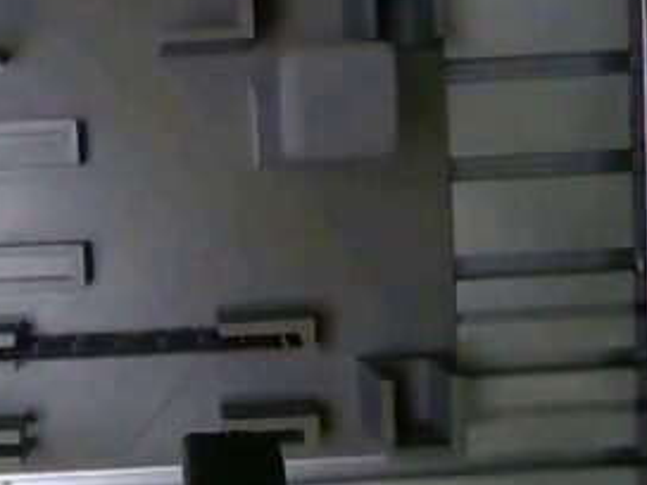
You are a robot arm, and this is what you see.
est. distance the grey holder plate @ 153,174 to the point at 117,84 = 37 mm
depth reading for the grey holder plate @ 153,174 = 357 mm
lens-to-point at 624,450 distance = 409 mm
